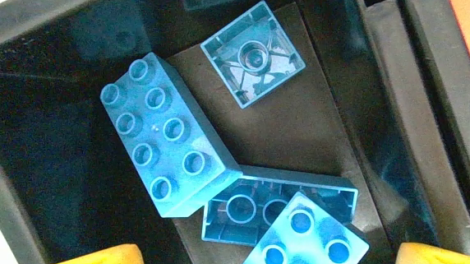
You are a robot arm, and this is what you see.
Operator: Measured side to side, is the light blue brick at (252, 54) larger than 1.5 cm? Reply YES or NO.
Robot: YES.
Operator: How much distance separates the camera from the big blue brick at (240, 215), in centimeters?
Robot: The camera is 13.9 cm from the big blue brick at (240, 215).
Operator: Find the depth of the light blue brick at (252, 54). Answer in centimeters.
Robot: The depth is 13.7 cm.
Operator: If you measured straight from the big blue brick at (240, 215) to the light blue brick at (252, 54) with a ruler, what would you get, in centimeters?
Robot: Around 6.8 cm, point to point.
